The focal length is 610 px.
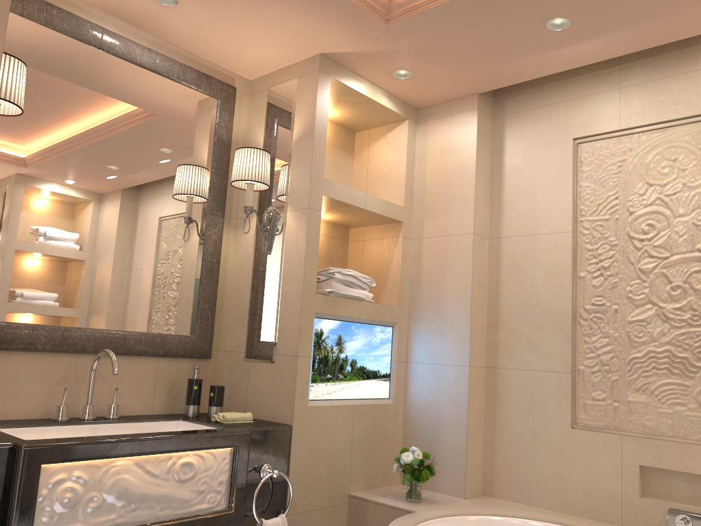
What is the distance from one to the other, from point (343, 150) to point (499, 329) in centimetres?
130

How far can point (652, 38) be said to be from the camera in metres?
2.46

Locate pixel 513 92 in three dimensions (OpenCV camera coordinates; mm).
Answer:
(831, -873, 3102)

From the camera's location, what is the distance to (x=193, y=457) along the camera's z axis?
2.12 m

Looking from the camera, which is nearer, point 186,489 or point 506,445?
point 186,489

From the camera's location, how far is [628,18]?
7.64 ft

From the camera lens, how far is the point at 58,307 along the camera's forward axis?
229 cm

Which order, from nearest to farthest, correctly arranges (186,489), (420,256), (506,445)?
(186,489)
(506,445)
(420,256)

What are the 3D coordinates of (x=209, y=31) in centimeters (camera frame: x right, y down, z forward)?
(-61, -100, 262)

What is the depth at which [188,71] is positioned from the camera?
2.76 metres

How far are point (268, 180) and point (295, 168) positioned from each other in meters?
0.14

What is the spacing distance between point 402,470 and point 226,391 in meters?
0.89

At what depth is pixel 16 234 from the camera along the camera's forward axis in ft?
7.20

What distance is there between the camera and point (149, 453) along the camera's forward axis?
1.98 meters

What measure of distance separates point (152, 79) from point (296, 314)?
1.20 m

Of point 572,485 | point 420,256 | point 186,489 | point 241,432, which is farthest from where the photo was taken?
point 420,256

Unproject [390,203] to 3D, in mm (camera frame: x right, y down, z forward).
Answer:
(203, -301, 3084)

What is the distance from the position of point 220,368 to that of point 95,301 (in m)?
0.69

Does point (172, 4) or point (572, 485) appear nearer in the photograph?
point (172, 4)

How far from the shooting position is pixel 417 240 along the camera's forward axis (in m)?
3.17

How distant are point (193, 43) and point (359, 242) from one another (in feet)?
4.28

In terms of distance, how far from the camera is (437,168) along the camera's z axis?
316cm

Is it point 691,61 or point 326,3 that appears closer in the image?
point 326,3
